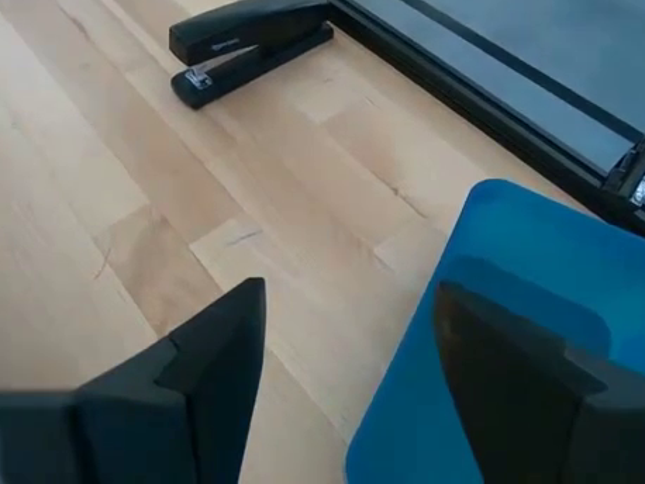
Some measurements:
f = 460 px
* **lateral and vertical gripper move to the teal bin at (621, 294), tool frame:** right 6.9 inches; down 2.9 inches
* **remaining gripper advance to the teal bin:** 5.5 inches
